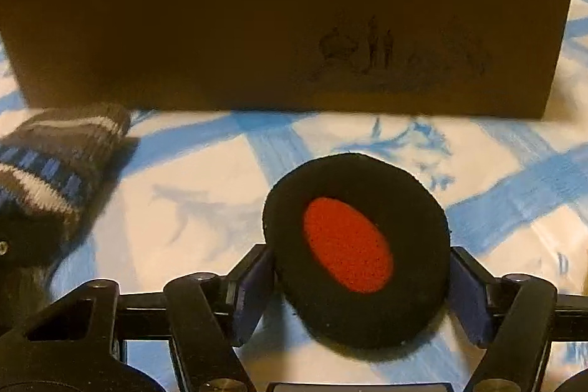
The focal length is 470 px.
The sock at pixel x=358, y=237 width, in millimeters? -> About 59 millimeters.
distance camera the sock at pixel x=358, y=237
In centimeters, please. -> About 15.5 centimeters.
